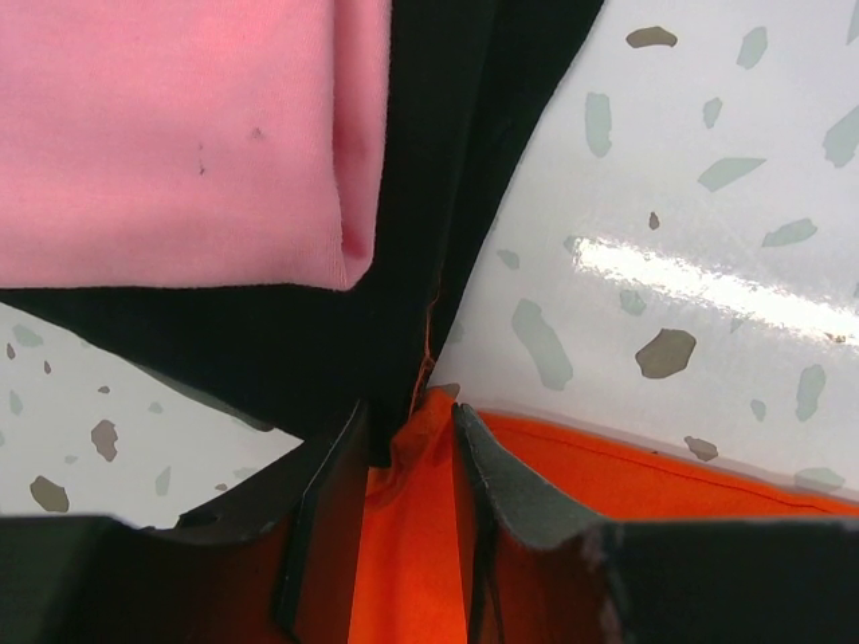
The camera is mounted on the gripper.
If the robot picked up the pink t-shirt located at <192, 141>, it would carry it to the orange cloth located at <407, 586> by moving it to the right in the frame.
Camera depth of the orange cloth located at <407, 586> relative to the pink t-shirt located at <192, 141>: farther.
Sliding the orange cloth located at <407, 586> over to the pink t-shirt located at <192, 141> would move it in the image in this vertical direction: up.
